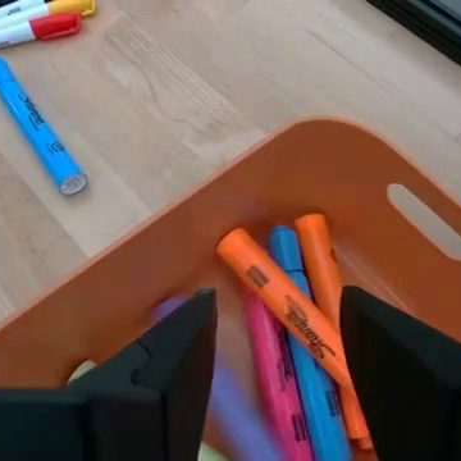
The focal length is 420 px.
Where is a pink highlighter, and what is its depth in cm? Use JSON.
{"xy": [268, 334], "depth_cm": 20.6}
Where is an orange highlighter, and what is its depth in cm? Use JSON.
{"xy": [263, 275], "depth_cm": 20.4}
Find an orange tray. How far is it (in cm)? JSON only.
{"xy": [325, 168], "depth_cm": 21.2}
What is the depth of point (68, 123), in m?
0.28
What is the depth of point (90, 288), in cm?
16.8
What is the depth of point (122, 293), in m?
0.19
